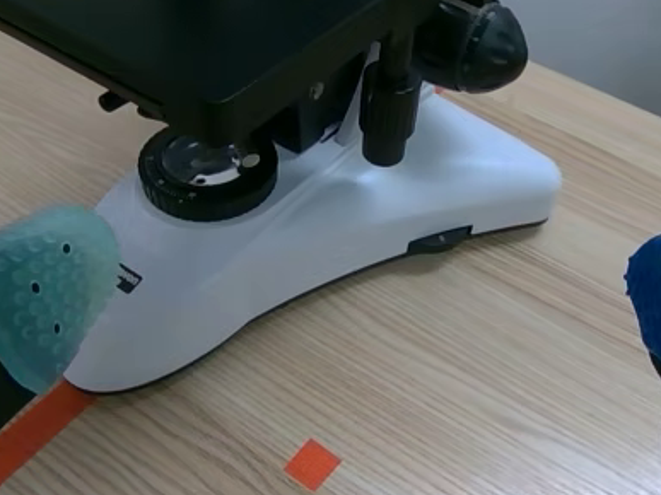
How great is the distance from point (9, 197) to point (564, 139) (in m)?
0.377

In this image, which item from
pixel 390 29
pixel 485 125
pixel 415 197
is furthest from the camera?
pixel 485 125

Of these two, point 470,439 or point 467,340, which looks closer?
point 470,439

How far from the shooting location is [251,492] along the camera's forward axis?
0.311 metres

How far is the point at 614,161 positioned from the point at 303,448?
31.3 cm

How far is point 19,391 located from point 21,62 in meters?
0.478

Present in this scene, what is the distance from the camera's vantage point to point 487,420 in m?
0.335

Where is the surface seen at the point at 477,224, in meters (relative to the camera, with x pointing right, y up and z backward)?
(0.089, 0.014, -0.398)

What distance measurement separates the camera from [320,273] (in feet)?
1.188

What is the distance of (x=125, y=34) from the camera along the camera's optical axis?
0.218 meters

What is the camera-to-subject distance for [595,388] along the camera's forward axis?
1.142 feet

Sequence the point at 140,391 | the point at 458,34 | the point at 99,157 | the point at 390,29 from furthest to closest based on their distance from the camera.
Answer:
1. the point at 99,157
2. the point at 140,391
3. the point at 458,34
4. the point at 390,29

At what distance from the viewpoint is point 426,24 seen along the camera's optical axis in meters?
0.322

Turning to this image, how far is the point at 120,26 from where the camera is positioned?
221mm

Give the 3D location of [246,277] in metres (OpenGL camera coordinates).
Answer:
(-0.039, -0.014, -0.329)

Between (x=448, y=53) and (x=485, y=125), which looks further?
(x=485, y=125)

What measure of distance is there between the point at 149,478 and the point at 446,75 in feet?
0.778

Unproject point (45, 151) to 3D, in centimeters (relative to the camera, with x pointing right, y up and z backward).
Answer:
(-18.1, 6.2, -45.5)

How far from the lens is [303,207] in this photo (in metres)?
0.340

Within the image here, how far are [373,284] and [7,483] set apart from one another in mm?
201

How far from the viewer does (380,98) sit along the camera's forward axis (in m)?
0.300

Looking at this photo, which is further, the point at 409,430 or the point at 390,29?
the point at 409,430

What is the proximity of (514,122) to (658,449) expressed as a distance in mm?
268
